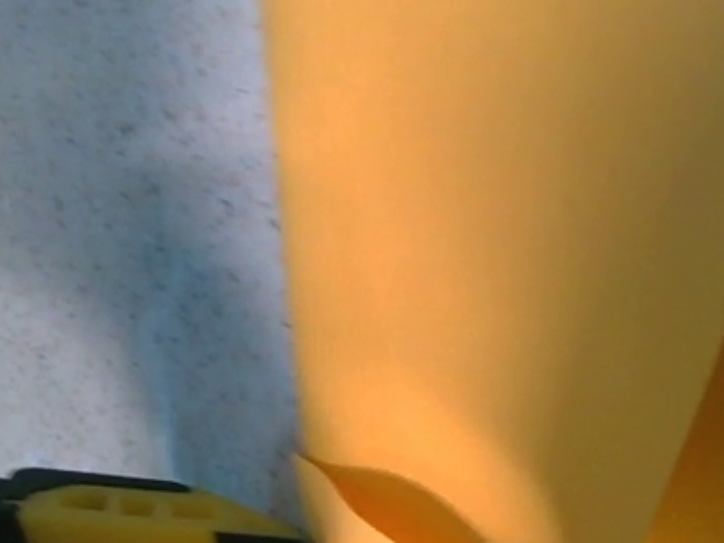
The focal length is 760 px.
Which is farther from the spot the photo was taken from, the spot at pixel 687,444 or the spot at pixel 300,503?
Farther: the spot at pixel 300,503
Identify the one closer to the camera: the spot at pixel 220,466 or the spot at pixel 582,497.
Looks like the spot at pixel 582,497.
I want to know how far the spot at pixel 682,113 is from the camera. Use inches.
The spot at pixel 682,113 sits about 3.5 inches away.
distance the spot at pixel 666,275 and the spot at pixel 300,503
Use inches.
The distance is about 4.1 inches.
